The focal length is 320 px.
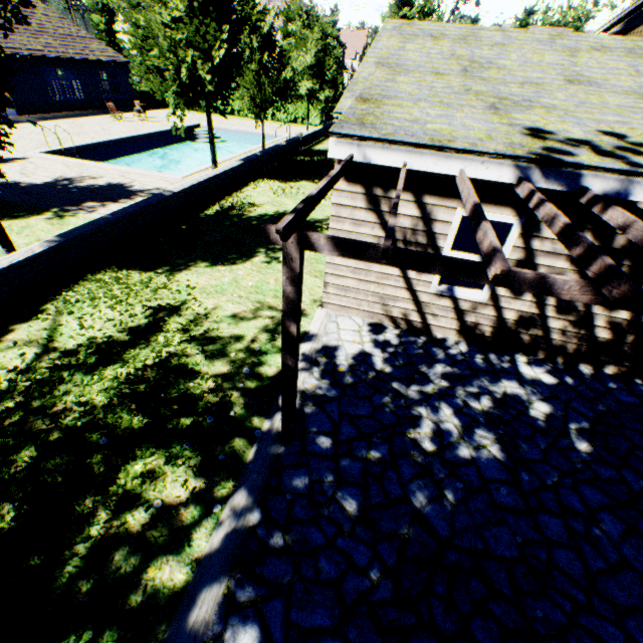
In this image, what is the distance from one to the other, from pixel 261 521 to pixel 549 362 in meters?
5.98

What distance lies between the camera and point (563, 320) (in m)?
5.88

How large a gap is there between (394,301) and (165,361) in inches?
173

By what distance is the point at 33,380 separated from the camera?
4992mm

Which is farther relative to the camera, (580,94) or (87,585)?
(580,94)

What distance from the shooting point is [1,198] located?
10.6m

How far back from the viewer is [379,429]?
4.79m

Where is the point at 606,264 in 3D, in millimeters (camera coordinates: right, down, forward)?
(2069, -412, 2336)

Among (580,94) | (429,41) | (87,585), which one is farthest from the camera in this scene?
(429,41)

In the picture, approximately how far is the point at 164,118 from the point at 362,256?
109 ft

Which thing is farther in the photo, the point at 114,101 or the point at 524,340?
the point at 114,101

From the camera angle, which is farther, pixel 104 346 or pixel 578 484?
pixel 104 346

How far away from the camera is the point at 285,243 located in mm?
2773

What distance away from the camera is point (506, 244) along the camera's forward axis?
5355 mm

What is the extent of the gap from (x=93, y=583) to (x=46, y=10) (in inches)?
1593

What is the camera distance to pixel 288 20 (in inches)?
1594

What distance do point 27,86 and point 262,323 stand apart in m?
30.3

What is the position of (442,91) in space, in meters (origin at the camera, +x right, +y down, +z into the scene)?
(2.53, -4.80, 6.73)

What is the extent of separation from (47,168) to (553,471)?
1944 centimetres

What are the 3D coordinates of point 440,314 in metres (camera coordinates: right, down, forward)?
(2.38, -0.13, 6.43)

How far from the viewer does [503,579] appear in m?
3.45

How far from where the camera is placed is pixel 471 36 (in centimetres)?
1008

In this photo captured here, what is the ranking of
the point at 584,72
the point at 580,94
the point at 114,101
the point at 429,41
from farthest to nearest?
the point at 114,101 → the point at 429,41 → the point at 584,72 → the point at 580,94
